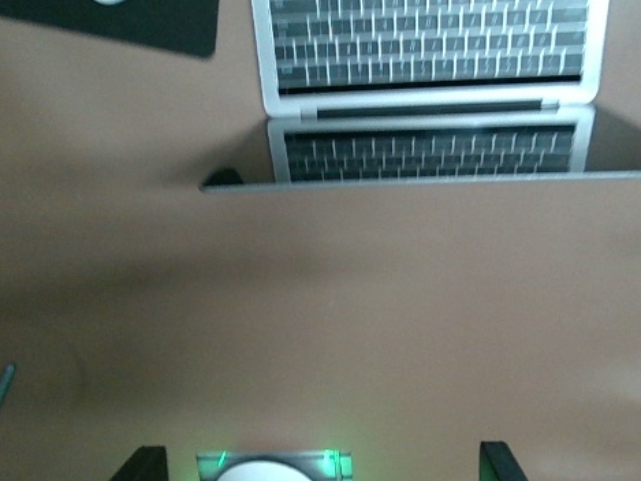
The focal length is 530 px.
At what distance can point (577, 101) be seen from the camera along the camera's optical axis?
46.5 centimetres

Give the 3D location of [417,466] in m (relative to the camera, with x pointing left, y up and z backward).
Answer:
(-0.120, -0.281, -0.640)

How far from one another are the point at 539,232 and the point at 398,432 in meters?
0.290

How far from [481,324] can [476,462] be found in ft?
0.641

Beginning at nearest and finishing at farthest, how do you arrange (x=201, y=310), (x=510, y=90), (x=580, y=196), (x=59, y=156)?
1. (x=510, y=90)
2. (x=580, y=196)
3. (x=59, y=156)
4. (x=201, y=310)

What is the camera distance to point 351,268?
21.75 inches

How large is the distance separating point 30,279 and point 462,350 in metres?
0.480

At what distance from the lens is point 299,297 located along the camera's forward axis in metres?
0.571

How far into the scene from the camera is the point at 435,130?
488 millimetres

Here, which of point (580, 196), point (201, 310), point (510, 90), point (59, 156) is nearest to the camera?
point (510, 90)

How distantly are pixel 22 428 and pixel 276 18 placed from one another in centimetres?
58.3

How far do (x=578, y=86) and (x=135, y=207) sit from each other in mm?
441

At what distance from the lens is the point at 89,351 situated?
626 millimetres

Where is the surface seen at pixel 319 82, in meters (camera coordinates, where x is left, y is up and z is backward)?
(0.000, 0.143, -0.485)

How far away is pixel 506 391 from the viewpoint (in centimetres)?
58.6

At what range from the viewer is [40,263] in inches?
23.23

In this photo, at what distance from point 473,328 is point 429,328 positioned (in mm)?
47

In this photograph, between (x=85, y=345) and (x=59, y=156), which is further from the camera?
(x=85, y=345)

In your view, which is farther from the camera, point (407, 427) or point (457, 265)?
point (407, 427)

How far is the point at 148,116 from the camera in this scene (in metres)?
0.519

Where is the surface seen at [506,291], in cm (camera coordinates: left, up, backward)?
(-19.6, -5.4, -54.3)

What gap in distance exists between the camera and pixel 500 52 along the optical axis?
458mm

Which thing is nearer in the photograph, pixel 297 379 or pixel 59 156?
pixel 59 156
